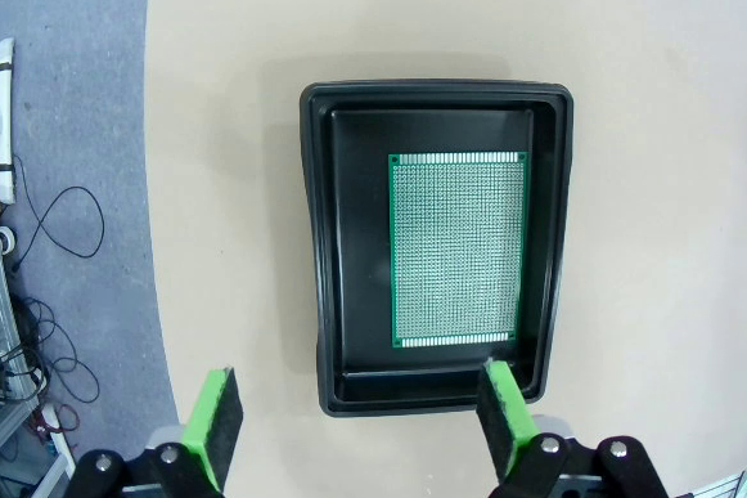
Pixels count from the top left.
The estimated width of the green BCB seen at (455,247) is 7.9 cm.
In this image, the depth of the green BCB seen at (455,247) is roughly 26.4 cm.
